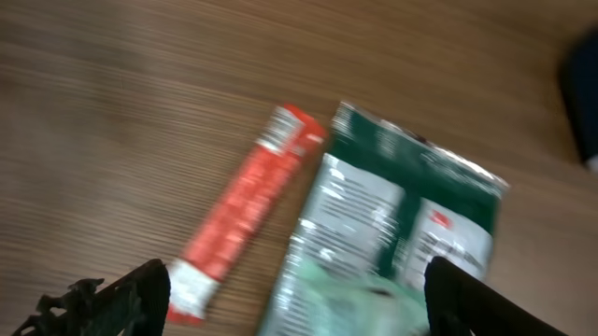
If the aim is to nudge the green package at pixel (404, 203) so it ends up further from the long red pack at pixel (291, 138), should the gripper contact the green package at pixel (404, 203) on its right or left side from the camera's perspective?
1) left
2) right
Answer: 1) left
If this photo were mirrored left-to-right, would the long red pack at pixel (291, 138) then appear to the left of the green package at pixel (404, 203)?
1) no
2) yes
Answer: 1) no
